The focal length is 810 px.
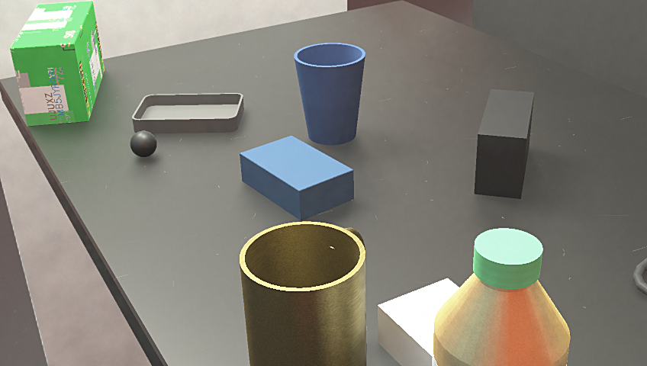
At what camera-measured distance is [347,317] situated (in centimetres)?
45.6

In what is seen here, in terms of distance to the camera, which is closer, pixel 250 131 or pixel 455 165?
pixel 455 165

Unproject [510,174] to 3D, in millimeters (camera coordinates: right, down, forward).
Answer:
(161, -8, 696)

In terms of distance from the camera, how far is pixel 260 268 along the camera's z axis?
0.49 meters

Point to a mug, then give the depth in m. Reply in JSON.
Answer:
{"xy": [306, 312], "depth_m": 0.442}

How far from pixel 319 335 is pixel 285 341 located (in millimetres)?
19

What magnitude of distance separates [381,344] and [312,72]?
1.045ft

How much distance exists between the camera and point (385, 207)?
700 mm

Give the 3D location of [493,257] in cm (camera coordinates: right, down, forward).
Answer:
(7.5, 3.3, 35.6)

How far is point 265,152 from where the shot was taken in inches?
28.99

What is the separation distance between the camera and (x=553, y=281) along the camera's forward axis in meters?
0.60

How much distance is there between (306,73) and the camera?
77.6 centimetres

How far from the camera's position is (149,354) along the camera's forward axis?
56.7 centimetres

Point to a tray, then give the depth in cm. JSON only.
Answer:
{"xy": [189, 113], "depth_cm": 88.9}

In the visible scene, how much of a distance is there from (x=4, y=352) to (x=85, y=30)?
1155 mm

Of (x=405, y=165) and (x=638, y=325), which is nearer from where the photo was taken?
(x=638, y=325)

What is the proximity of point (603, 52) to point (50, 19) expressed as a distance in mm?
730

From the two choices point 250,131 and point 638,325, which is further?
point 250,131

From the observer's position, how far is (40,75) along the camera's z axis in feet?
2.80
